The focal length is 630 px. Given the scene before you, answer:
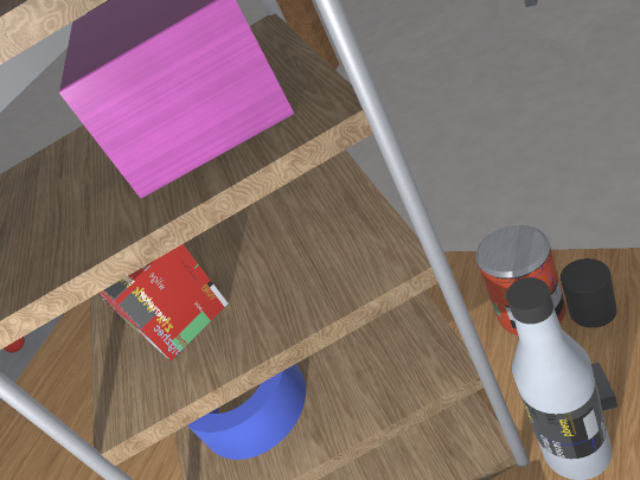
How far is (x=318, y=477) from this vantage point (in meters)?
0.53

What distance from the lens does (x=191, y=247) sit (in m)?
0.58

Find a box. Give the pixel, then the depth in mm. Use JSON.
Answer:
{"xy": [170, 75], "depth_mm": 353}

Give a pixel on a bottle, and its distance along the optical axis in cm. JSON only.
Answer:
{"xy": [557, 385], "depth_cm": 49.7}

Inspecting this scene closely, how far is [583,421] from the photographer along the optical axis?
0.53 meters

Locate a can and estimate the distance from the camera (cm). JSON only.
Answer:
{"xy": [517, 262], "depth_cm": 64.9}

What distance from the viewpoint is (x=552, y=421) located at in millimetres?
527

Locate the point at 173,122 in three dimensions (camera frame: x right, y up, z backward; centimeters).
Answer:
(-8.8, 7.0, -36.9)

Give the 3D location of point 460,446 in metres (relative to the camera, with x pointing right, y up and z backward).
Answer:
(0.139, -0.205, -0.636)

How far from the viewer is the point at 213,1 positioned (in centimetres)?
33.8

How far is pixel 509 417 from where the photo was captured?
562 mm

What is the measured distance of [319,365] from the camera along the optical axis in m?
0.60

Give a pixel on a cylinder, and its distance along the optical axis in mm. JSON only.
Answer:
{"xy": [589, 293], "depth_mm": 653}

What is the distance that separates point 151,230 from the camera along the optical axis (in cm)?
36.0
